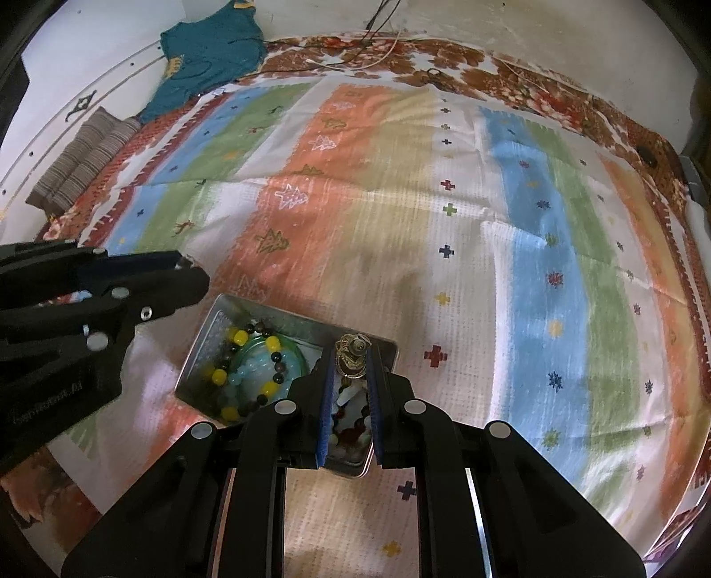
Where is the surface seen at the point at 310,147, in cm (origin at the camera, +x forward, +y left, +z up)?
(37.5, 6.7, 21.8)

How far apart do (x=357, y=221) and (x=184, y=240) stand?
21.9cm

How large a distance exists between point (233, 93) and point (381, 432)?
31.43 inches

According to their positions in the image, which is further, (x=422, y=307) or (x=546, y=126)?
(x=546, y=126)

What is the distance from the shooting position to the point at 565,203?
1.037ft

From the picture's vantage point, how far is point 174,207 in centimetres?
32.5

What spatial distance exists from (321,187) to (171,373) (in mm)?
271

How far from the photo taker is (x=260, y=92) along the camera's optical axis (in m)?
0.510

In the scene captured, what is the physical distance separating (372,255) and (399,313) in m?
0.069

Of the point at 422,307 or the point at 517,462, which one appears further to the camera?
the point at 422,307

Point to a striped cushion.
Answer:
(82, 167)

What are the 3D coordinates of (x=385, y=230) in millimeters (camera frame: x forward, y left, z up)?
(295, -34, 66)

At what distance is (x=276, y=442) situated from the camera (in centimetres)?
6.3

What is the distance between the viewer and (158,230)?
0.309m

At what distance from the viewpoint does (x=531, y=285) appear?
0.839ft

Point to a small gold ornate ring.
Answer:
[350, 351]

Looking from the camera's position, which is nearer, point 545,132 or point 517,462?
point 517,462

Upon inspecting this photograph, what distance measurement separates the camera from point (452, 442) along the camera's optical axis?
2.42 inches

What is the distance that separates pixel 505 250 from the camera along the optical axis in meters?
0.275
